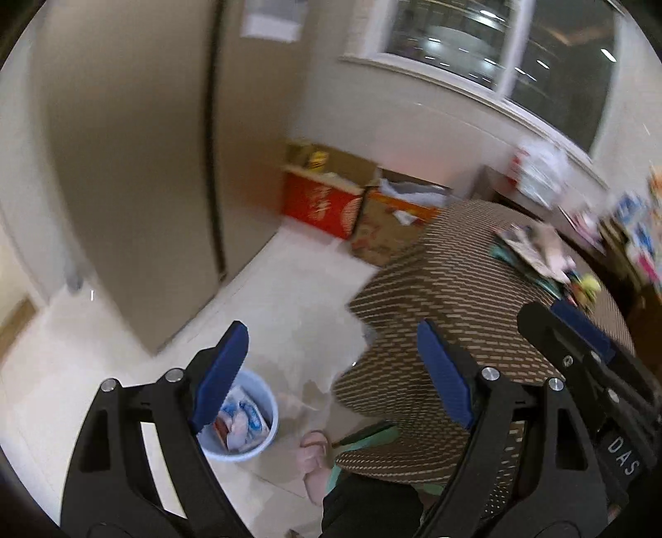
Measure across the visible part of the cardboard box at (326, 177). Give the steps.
True size ~ 44.8 cm
Opposite edges: (308, 223), (337, 149)
Apparent size = sqrt((337 - 308)**2 + (223 - 149)**2) = 79 px
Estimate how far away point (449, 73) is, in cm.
95.5
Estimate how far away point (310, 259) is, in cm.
124.1
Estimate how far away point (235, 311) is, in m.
0.940
